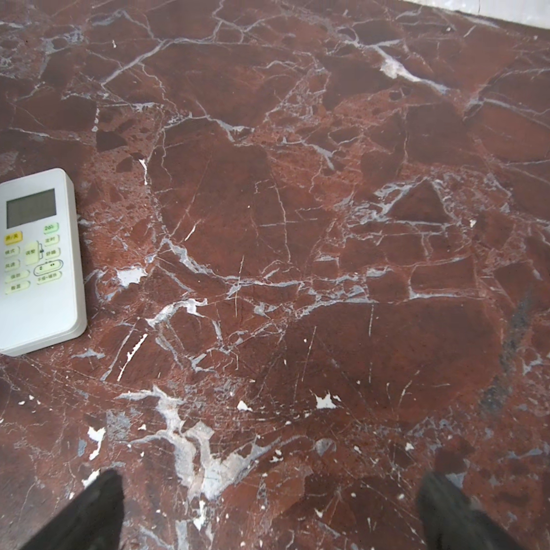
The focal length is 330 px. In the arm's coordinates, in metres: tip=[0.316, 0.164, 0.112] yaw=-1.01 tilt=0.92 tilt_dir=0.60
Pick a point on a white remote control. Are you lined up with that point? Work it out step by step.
White remote control: at (38, 301)
Going straight down, the gripper lands at: (273, 476)
Gap right in the image ≈ -0.150 m
Gap up in the image ≈ 0.098 m
Image right, in the arm's axes = (cos(yaw), sin(yaw)) = (cos(-1.01), sin(-1.01)) = (0.532, -0.847)
Image up, in the arm's axes = (-sin(yaw), cos(yaw)) = (0.847, 0.532)
Move = gap right * image right + gap up * image up = -0.150 * (0.532, -0.847) + 0.098 * (0.847, 0.532) = (0.003, 0.179) m
Goal = tip + move = (0.316, 0.164) + (0.003, 0.179) = (0.319, 0.343) m
Distance to move = sqrt(0.003^2 + 0.179^2) = 0.179 m
Lined up (within 0.02 m)? 0.179 >= 0.02, so no
